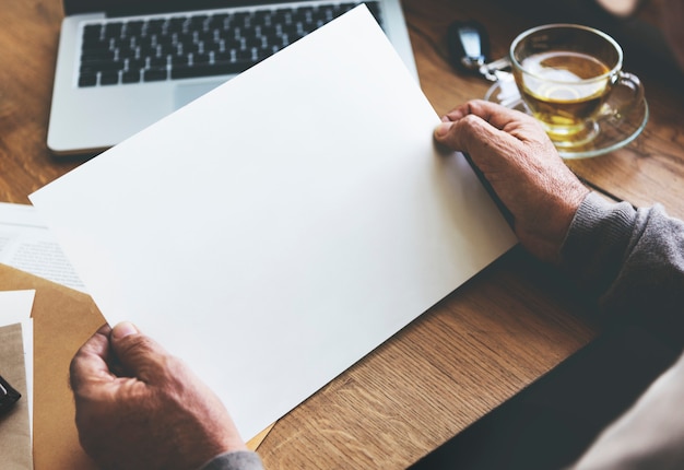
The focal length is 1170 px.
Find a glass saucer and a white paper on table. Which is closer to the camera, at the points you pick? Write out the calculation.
Glass saucer: pixel (606, 127), depth ≈ 95.6 cm
White paper on table: pixel (280, 220), depth ≈ 82.1 cm
Comparison: 82.1 < 95.6
Closer to the camera: white paper on table
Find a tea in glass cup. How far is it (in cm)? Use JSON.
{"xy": [573, 80], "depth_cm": 95.2}
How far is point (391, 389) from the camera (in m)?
0.798
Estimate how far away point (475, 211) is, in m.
0.869
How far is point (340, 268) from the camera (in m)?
0.824
